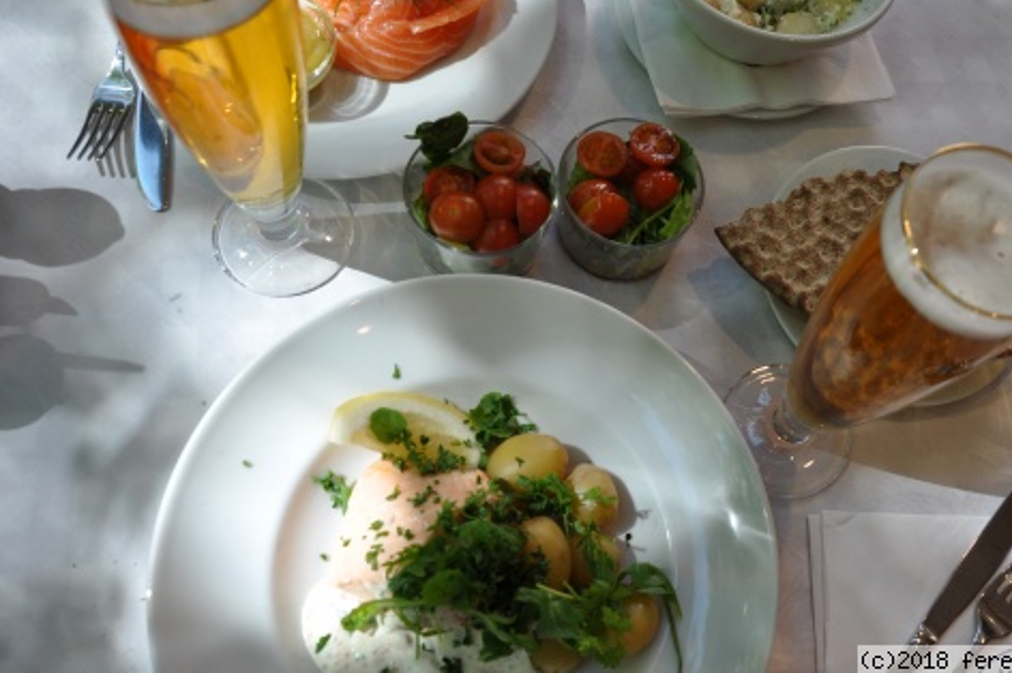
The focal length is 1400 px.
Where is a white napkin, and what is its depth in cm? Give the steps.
Pixel: (723, 76)
Endpoints: (618, 9), (890, 97)
Apparent size = √((890 - 618)² + (97 - 9)²) = 286 px
True size ≈ 17.0 cm
Depth = focal length · true size / apparent size = 1400 · 17.0 / 286 = 83.2 cm
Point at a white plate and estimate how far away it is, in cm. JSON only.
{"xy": [498, 31], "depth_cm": 81.3}
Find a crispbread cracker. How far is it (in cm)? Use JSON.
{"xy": [826, 241], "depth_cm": 76.2}
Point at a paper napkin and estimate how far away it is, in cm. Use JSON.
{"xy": [912, 577], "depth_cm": 70.4}
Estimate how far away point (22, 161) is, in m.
0.746
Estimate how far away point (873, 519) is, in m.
0.718
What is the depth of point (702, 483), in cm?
69.1
